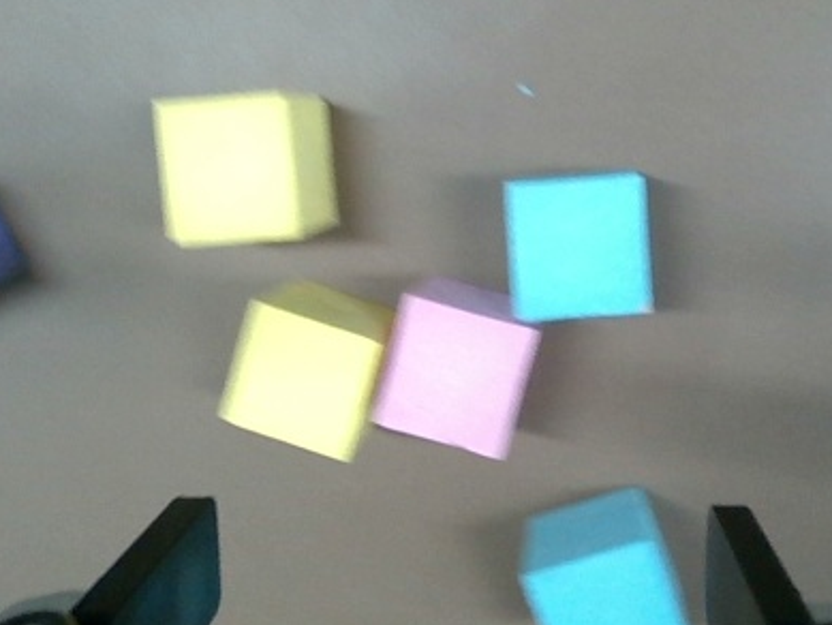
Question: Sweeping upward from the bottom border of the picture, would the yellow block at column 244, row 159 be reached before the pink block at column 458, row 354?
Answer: no

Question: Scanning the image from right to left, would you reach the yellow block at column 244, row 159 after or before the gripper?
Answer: after

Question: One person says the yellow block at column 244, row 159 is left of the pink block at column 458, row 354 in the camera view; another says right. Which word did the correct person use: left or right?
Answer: left

